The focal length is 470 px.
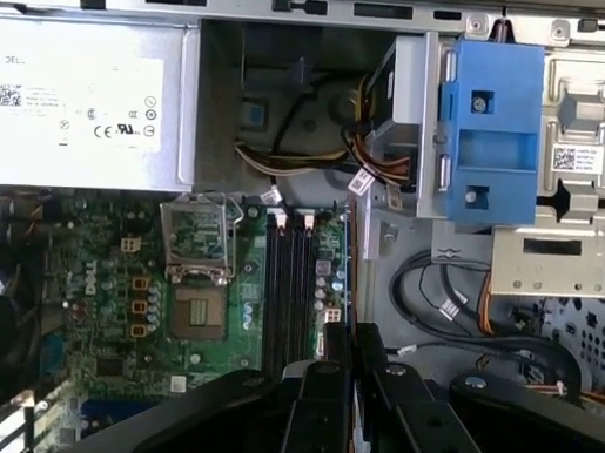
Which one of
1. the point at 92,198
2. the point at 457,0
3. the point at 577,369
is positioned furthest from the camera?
the point at 92,198

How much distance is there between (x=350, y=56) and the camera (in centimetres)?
29.2

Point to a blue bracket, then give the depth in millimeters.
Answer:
[492, 147], 211 millimeters

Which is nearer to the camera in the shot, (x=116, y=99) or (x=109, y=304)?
(x=116, y=99)

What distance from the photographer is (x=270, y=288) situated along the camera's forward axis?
14.22 inches

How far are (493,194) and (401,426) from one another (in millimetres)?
145

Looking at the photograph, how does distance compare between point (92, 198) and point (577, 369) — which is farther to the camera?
point (92, 198)

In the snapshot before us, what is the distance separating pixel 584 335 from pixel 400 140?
0.184 metres

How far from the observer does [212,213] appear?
13.42 inches

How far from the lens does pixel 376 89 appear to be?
0.894 ft

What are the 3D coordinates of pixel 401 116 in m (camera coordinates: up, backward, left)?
(0.052, -0.215, -0.046)

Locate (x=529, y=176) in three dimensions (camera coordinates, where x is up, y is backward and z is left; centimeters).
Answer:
(2.3, -20.7, -10.3)

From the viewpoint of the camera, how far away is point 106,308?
14.16 inches

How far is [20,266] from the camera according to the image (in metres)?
0.293

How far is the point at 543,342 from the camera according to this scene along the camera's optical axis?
32.4 centimetres

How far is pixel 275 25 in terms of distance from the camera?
0.691ft

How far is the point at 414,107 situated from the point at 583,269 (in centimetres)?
11.3

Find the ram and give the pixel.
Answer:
(349, 265)

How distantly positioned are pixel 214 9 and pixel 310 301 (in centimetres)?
22.5
